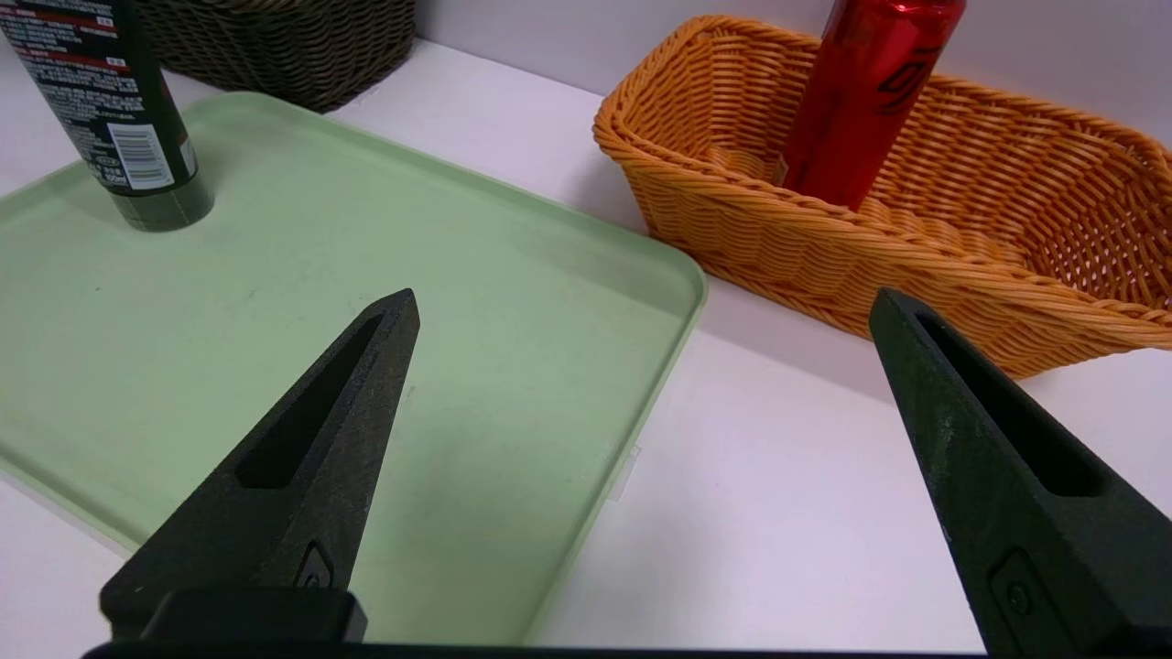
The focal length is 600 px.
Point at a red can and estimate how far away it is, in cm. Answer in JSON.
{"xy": [864, 91], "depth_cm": 29.3}
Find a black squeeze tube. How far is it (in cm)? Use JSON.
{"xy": [100, 111], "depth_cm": 29.4}
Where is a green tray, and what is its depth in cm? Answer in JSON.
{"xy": [276, 302], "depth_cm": 31.5}
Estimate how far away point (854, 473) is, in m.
0.278
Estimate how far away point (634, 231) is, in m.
0.380
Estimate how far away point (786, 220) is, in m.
0.269
